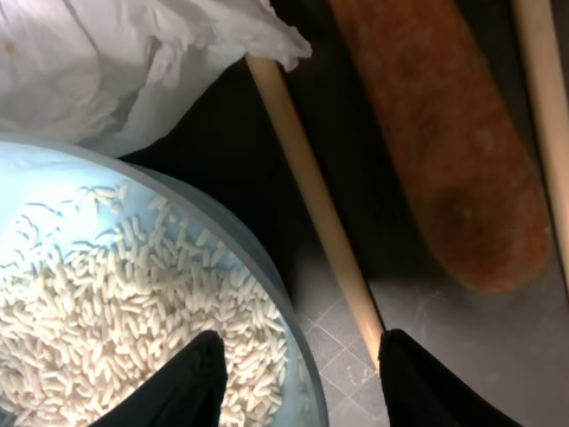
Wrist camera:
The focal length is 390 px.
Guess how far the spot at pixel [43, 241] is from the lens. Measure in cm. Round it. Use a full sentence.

The estimated depth of the spot at pixel [43, 241] from the camera is 12 cm.

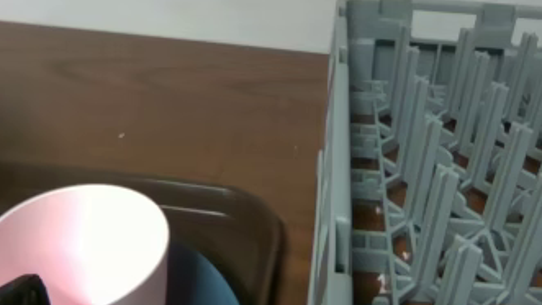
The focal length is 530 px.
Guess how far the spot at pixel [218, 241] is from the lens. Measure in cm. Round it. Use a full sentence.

The estimated depth of the spot at pixel [218, 241] from the camera is 35 cm.

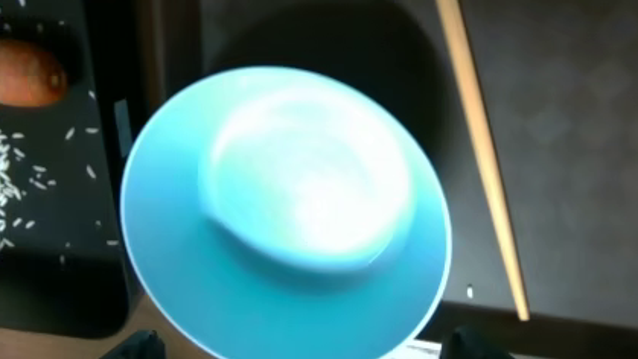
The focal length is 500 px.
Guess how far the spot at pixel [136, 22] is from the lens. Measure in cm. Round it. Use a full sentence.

The estimated depth of the spot at pixel [136, 22] from the camera is 21 cm.

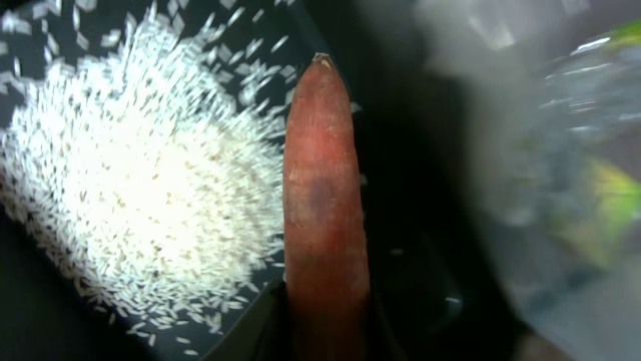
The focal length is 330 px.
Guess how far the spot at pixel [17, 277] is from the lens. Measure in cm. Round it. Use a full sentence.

The estimated depth of the spot at pixel [17, 277] from the camera is 14 cm.

